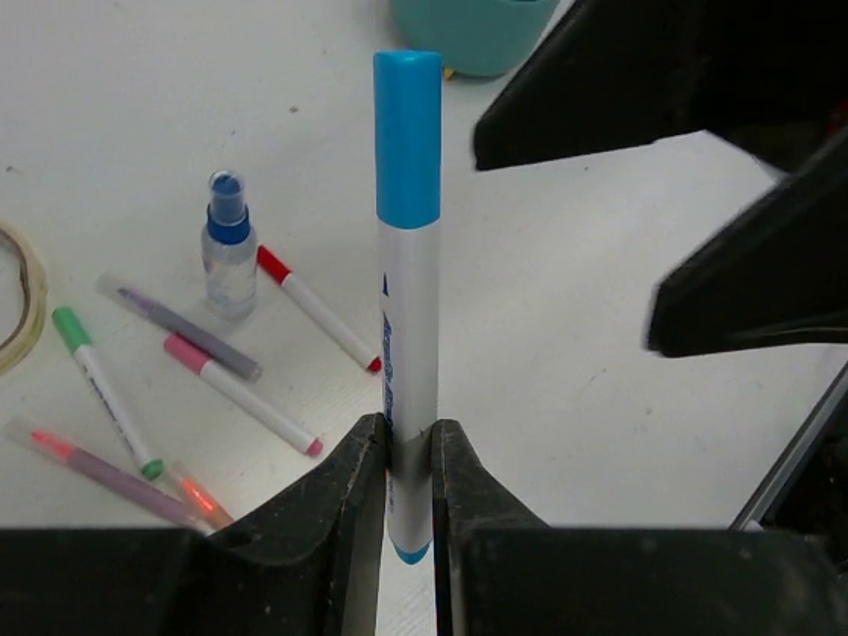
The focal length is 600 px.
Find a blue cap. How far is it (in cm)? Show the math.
Position in the image: (405, 75)
Opposite edges: (407, 50), (407, 228)
Size in the image = 228 - 50 = 178 px
Actual size ≈ 3.0 cm
Distance = focal length · actual size / size in the image = 600 · 3.0 / 178 = 10.1 cm
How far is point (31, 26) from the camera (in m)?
0.445
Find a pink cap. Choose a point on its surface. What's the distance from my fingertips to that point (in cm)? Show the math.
Where the fingertips would meet: pixel (411, 432), depth ≈ 14.9 cm
Pink cap: pixel (179, 348), depth ≈ 38.5 cm
Ahead = object depth - fingertip depth = 38.5 - 14.9 = 23.6 cm
Right of the fingertips ≈ -15.9 cm
Down from the fingertips ≈ -2.8 cm
Straight-line distance = √(ahead² + right² + down²) = √(23.6² + (-15.9)² + (-2.8)²) = 28.6 cm
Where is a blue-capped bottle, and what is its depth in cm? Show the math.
Position in the image: (229, 245)
Opposite edges: (202, 245), (257, 245)
Size in the image = 257 - 202 = 55 px
Actual size ≈ 3.0 cm
Distance = focal length · actual size / size in the image = 600 · 3.0 / 55 = 32.7 cm
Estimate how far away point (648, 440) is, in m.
0.469
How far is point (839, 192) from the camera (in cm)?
8.7
